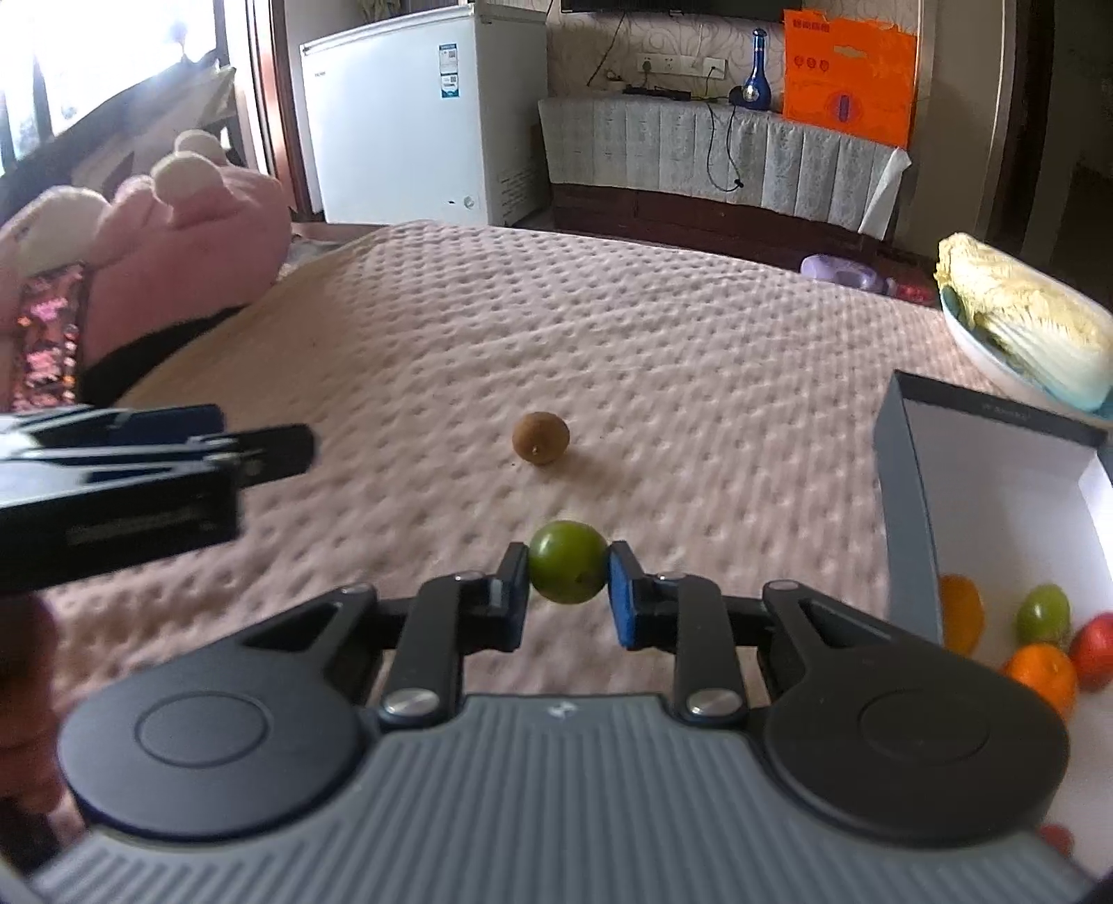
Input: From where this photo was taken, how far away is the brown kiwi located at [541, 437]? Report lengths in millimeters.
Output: 233mm from the camera.
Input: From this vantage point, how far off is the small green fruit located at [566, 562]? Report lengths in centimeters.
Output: Somewhere near 13.0cm.
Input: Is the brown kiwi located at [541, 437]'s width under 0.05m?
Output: Yes
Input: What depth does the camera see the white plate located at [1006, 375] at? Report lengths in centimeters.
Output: Close to 25.0cm.
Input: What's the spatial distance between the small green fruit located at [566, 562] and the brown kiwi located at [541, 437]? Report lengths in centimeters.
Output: It comes to 10.8cm.
